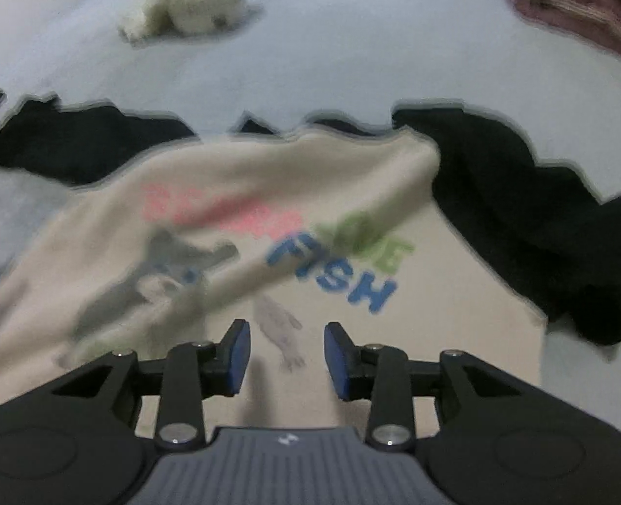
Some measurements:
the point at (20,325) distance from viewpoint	19.0 centimetres
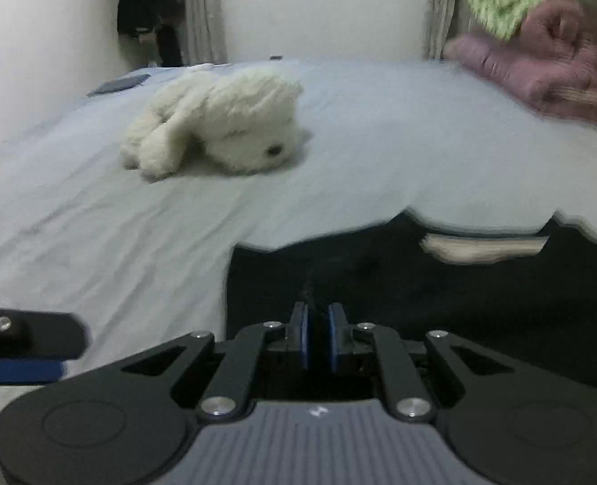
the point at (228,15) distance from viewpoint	194.6 centimetres
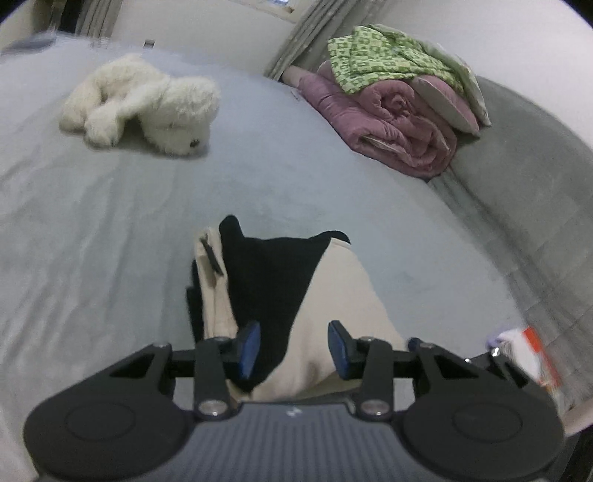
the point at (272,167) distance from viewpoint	48.8 centimetres
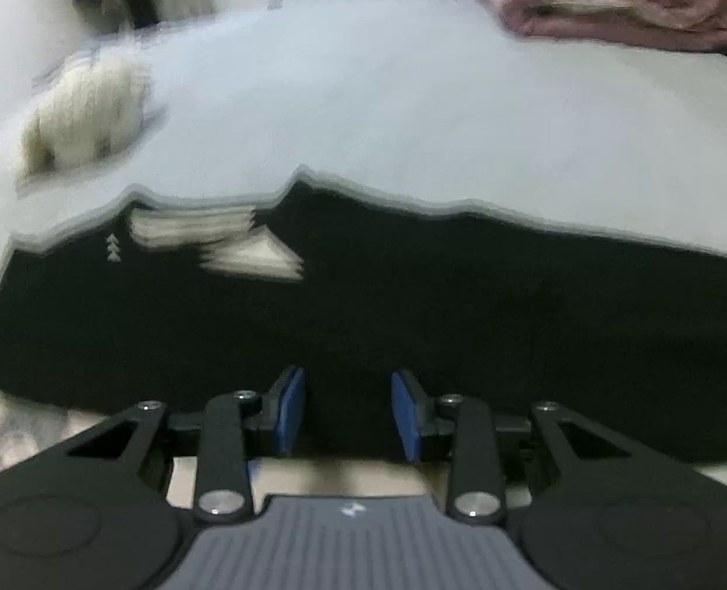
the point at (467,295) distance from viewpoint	20.7 centimetres
